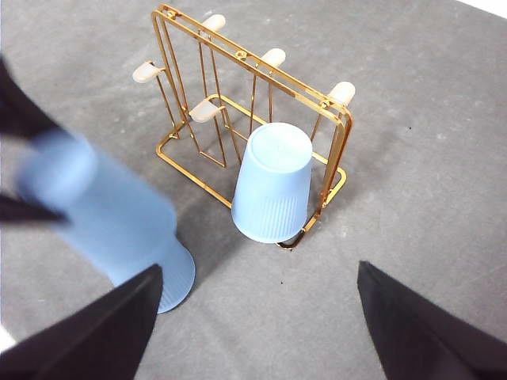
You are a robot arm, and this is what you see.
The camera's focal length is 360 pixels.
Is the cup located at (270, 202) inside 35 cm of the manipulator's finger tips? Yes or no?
yes
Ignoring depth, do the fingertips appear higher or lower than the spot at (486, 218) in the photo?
lower
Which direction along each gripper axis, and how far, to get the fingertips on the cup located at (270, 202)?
right: 0.9 cm, down: 5.2 cm and forward: 18.2 cm
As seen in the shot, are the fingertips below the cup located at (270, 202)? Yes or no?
yes
